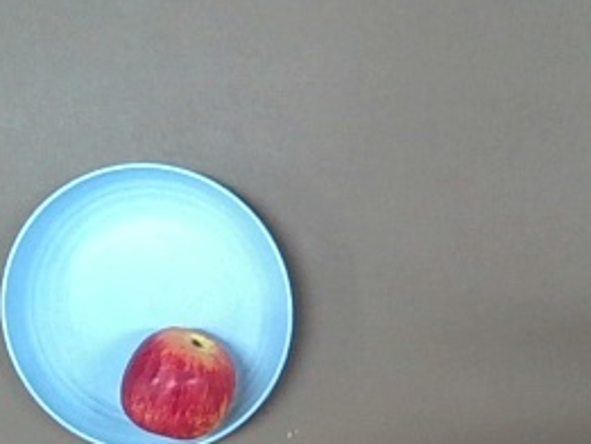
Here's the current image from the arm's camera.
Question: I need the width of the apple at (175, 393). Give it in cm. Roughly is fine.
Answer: roughly 7 cm

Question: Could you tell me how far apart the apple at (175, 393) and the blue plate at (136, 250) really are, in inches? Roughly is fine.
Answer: roughly 4 in

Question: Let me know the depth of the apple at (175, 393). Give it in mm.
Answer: roughly 560 mm

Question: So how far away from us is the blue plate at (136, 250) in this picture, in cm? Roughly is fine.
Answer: roughly 61 cm

